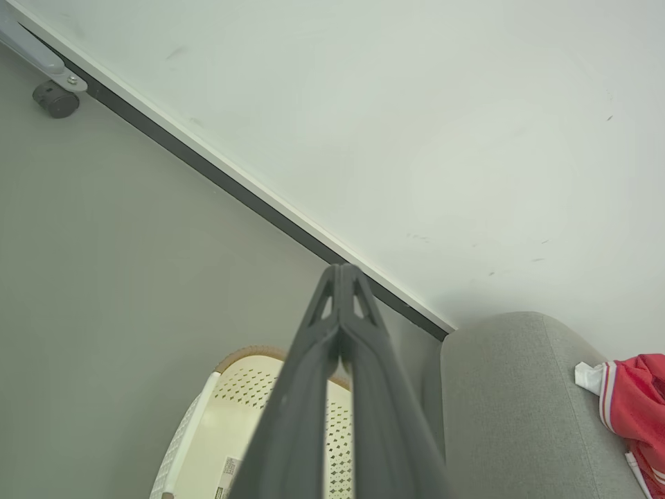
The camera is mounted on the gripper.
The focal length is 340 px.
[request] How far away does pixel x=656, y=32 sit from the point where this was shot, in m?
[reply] About 0.430 m
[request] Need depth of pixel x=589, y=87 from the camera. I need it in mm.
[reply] About 488 mm
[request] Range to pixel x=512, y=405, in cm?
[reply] About 50.9 cm
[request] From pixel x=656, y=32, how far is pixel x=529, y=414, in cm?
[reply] About 57.7 cm
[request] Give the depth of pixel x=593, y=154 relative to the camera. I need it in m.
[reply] About 0.542 m
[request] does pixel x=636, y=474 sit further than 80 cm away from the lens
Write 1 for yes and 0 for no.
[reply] 0
